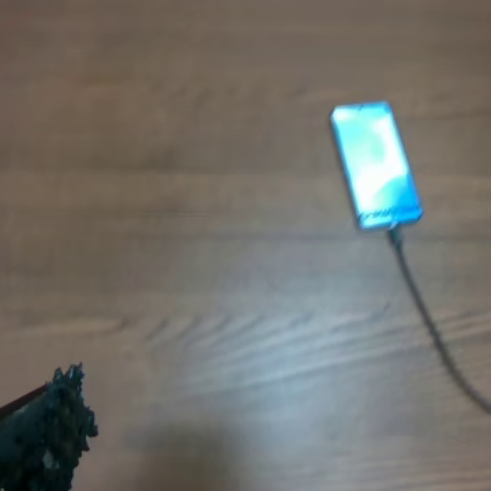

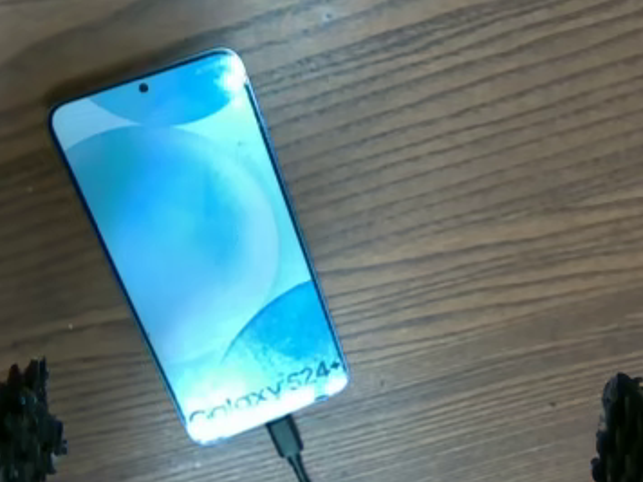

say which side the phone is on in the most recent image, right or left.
left
